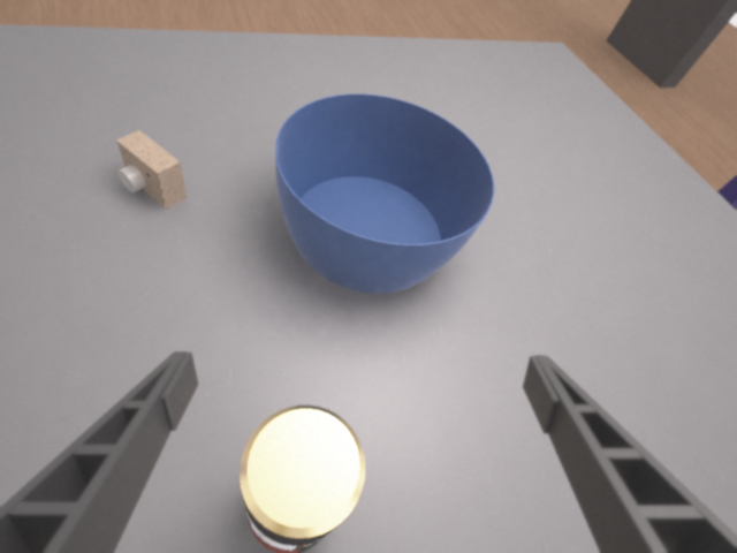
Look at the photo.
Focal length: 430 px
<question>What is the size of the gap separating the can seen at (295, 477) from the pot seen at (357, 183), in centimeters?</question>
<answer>15</answer>
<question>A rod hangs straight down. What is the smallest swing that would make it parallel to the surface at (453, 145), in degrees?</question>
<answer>4</answer>
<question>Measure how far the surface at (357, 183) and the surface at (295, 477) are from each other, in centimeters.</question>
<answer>38</answer>
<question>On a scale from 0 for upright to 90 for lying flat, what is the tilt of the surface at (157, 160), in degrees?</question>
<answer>90</answer>
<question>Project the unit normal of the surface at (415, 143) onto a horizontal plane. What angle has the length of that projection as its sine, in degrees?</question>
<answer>81</answer>
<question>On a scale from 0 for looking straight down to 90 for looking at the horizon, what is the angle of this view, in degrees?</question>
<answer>38</answer>
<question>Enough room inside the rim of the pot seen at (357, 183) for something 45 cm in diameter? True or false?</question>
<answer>false</answer>
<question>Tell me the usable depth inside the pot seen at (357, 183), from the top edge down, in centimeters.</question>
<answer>10</answer>
